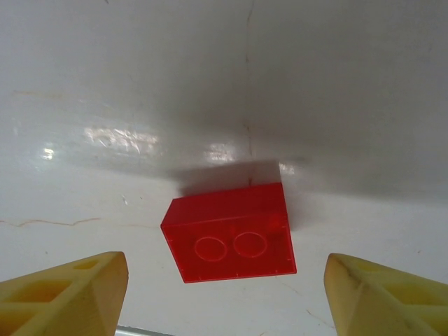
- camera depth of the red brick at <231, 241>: 10.5 centimetres
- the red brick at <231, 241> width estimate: 4.8 centimetres
